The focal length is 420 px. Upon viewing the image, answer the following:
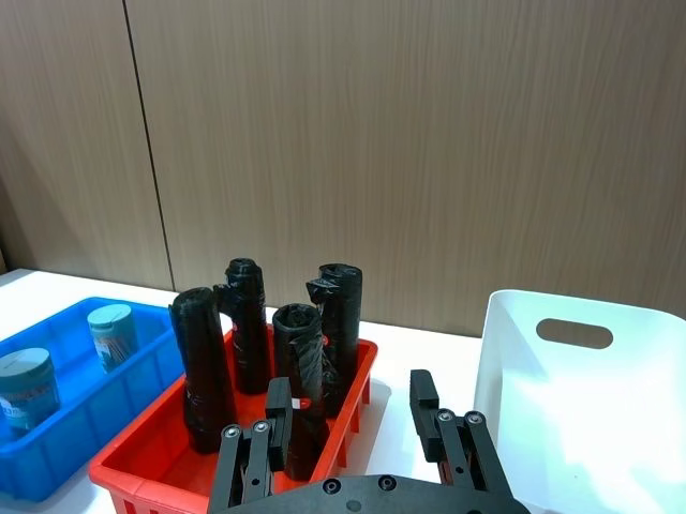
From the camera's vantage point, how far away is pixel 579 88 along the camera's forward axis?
1.556 ft

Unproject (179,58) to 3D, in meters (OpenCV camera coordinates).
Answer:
(-0.234, -0.290, 0.608)

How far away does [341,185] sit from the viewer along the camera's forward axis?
0.602 metres

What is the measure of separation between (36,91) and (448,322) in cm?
76.9

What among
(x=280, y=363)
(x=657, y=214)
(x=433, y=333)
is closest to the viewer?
(x=280, y=363)

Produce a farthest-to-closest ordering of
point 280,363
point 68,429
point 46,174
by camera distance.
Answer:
1. point 46,174
2. point 68,429
3. point 280,363

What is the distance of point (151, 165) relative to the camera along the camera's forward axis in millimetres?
689

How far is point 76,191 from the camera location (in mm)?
753

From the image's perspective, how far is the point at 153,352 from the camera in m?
0.475

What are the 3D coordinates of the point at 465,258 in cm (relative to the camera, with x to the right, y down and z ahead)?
(17.2, 0.1, 58.4)

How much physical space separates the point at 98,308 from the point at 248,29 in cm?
43.2

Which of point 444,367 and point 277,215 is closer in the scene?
point 444,367

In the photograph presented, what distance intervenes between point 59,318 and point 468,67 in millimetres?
600

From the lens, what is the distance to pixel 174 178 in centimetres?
68.4

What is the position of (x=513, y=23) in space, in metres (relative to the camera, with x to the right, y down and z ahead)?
(0.195, -0.265, 0.472)

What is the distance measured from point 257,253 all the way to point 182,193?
0.521 feet

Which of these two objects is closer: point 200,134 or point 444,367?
point 444,367

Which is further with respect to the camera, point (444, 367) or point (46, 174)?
point (46, 174)

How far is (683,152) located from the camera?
465mm

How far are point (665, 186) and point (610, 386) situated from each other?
23.8 centimetres

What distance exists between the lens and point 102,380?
414 mm

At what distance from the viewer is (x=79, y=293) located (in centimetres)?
76.4

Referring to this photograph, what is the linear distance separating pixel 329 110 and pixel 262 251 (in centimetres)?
24.6
